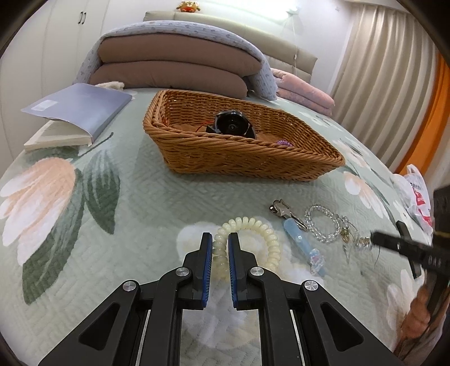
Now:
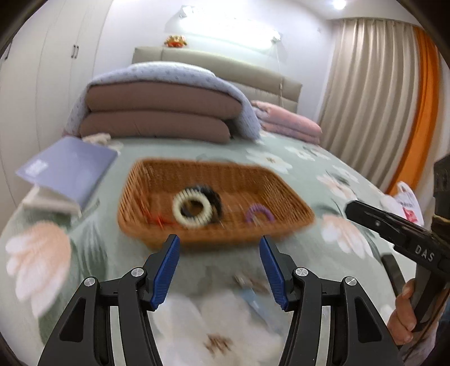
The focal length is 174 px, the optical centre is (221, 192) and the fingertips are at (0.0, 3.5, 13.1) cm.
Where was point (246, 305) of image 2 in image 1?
[286, 239]
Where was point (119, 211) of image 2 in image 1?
[145, 119]
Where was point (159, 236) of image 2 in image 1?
[193, 140]
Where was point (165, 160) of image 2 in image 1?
[190, 92]
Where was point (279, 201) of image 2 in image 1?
[306, 144]
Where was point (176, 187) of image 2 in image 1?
[200, 119]
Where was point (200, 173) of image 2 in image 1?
[227, 107]
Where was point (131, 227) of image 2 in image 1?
[162, 128]
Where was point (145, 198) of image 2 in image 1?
[168, 123]
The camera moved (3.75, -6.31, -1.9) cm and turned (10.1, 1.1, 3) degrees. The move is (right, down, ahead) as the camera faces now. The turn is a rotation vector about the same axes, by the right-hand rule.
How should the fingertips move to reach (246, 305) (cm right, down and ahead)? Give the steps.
Match in image 1: (286, 239)
Lens distortion: large, but it mostly cancels out here
With the camera's turn undone = (286, 239) rotated by (-10.1, -1.1, -3) degrees = (290, 270)
Disparity in x = 290 − 246 = 44 px
Pixels from centre = 290 − 221 = 69 px
Depth = (focal length × move right − pixels from centre × move ahead) ÷ disparity = (174 × 3.75 − 69 × (-1.9)) ÷ 44 = (652.5 − (-131.1)) ÷ 44 = 783.6 ÷ 44 = 17.8 cm
Right of the camera ≈ 3.1 cm
Down from the camera ≈ 13.7 cm
From the fingertips = (right, down, depth) − fingertips = (3.1, 13.7, 17.8) − (0.0, 3.5, 13.1) = (3.1, 10.2, 4.7) cm
Is that point where the fingertips would close? no
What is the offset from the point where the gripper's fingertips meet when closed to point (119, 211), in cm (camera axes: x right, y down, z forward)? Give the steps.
Match in image 1: (145, 119)
Lens distortion: too large to triangulate
Estimated depth ≈ 17.4 cm
Right of the camera ≈ -11.7 cm
Down from the camera ≈ 2.1 cm
From the fingertips = (right, down, depth) − fingertips = (-11.7, 2.1, 17.4) − (0.0, 3.5, 13.1) = (-11.7, -1.4, 4.3) cm
Is that point where the fingertips would close? no
